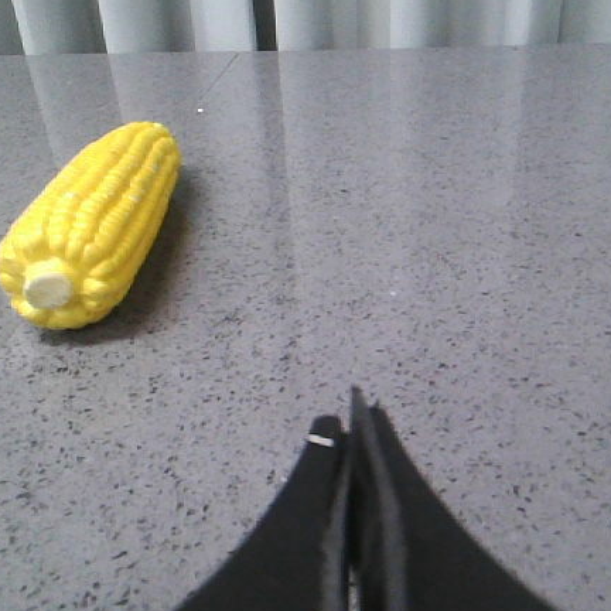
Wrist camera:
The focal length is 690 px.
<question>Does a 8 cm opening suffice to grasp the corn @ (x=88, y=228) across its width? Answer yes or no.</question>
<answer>Yes</answer>
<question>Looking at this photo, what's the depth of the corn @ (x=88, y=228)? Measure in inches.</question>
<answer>The depth is 10.1 in.</answer>
